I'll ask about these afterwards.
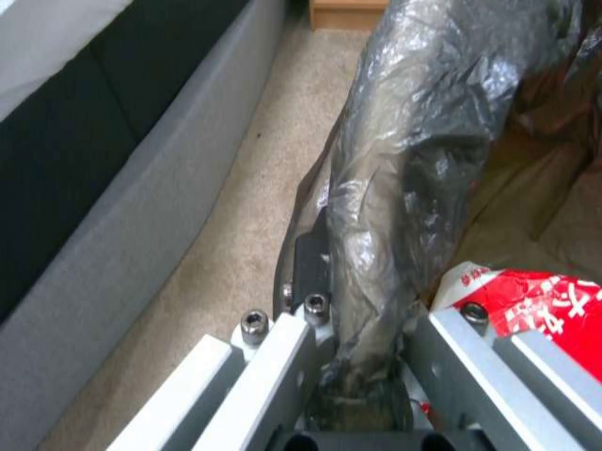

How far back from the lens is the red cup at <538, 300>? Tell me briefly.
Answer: Somewhere near 216 mm.
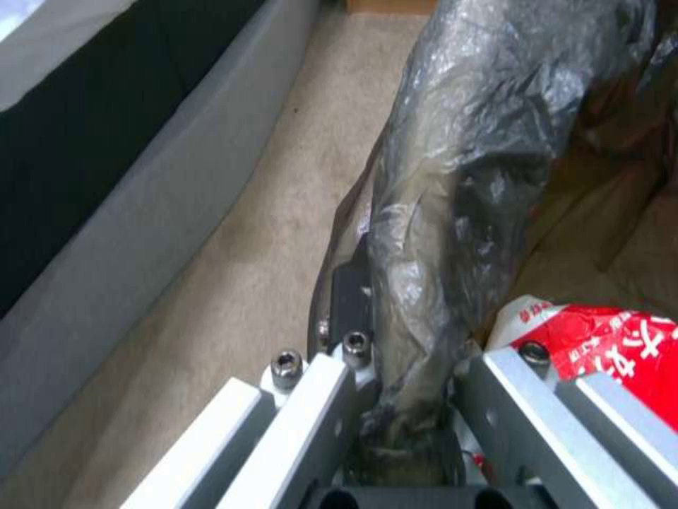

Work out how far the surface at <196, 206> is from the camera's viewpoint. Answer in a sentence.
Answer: The depth is 605 mm.
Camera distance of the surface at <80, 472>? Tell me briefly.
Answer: Roughly 460 mm.
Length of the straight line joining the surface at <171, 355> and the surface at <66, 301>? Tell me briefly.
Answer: About 151 mm apart.
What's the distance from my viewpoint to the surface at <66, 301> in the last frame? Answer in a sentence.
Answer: I'd estimate 445 mm.
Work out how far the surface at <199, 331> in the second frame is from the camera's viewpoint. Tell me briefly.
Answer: About 556 mm from the camera.
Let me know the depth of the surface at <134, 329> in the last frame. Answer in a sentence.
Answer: The depth is 570 mm.
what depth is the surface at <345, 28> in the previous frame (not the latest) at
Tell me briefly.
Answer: Looks like 965 mm.
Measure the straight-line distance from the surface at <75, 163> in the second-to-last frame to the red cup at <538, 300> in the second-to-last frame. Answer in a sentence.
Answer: That's roughly 486 mm.
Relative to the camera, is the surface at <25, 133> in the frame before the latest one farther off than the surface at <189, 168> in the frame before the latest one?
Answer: No
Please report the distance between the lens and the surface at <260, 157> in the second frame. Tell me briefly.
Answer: About 756 mm.
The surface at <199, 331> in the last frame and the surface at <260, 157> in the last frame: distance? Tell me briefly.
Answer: roughly 328 mm
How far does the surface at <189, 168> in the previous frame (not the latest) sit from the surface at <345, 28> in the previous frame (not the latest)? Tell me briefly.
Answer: Roughly 667 mm in a straight line.
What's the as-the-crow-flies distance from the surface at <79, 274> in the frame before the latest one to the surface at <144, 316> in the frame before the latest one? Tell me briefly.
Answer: Best guess: 149 mm.
